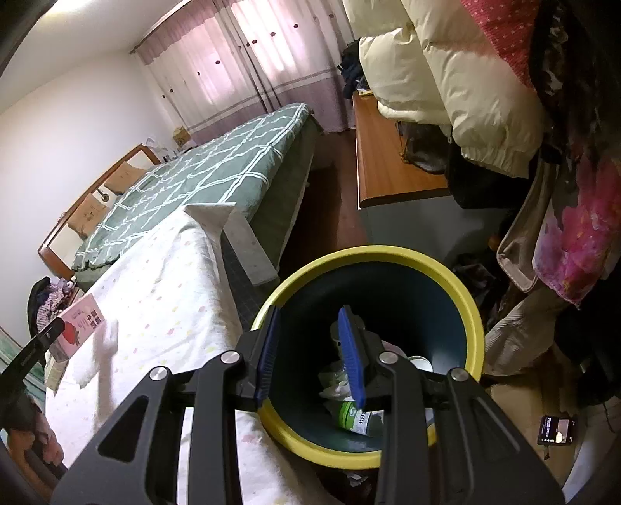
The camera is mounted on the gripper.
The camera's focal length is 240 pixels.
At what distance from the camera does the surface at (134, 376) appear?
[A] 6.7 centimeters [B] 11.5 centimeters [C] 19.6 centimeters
C

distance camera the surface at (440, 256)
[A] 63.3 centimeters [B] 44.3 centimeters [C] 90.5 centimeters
A

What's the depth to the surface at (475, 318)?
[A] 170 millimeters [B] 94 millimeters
A

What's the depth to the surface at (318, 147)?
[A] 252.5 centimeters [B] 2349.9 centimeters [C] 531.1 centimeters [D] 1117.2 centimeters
A

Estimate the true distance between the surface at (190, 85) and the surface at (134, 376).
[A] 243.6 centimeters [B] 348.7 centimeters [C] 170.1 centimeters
B

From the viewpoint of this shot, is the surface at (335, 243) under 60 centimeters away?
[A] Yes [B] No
B

